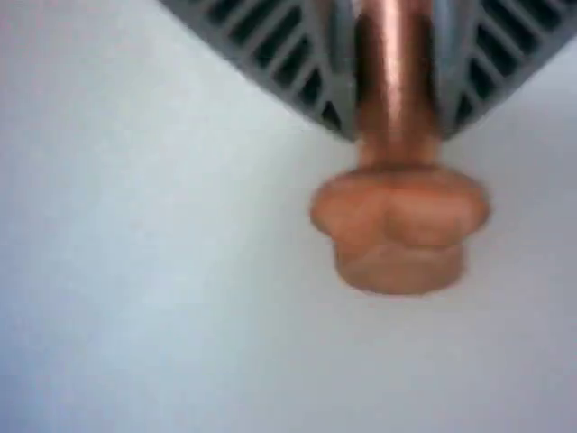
What's the depth of the surface at x=528, y=160 in this frame, in mm? Reply in plain English.
About 138 millimeters from the camera.
I'd like to know the distance between the surface at x=216, y=268 and the surface at x=440, y=345. Give it in mm. Reply in plain English.
My estimate is 91 millimeters.
Is the surface at x=440, y=345 farther from the camera than the surface at x=470, y=147? (Y/N)
Y
Distance, the surface at x=470, y=147 to the surface at x=243, y=383, in mm? Reply in plain English.
approx 119 millimeters
For this image, is the surface at x=112, y=111 less than 80 millimeters away from the camera? (Y/N)
N
Please identify which of the surface at x=216, y=268 and the surface at x=366, y=410 is nearest the camera. Reply in plain English.
It looks like the surface at x=216, y=268 is nearer.
